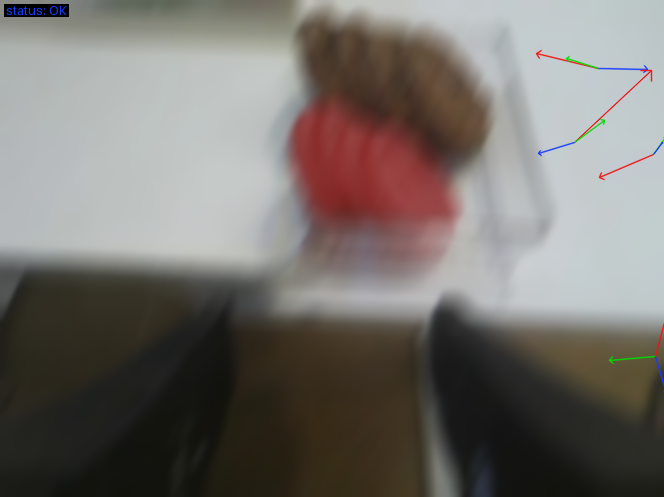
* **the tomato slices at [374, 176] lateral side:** right
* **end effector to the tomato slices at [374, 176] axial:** 6 in
